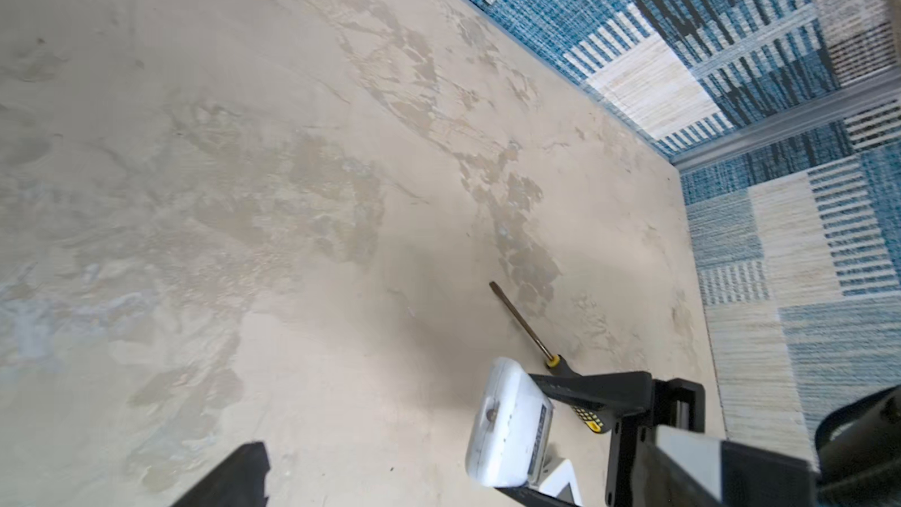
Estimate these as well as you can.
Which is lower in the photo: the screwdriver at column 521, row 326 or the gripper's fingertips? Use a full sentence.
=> In the photo, the gripper's fingertips appear lower than the screwdriver at column 521, row 326.
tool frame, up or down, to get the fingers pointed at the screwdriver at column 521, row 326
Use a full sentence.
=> For pointing at the screwdriver at column 521, row 326, the required vertical shift in gripper coordinates is down.
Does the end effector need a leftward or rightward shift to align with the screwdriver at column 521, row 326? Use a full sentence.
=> Measured against the claw, the screwdriver at column 521, row 326 lies right.
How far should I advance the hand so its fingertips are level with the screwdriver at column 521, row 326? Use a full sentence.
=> The approach depth from the fingertips to the screwdriver at column 521, row 326 is about 23.7 centimetres.
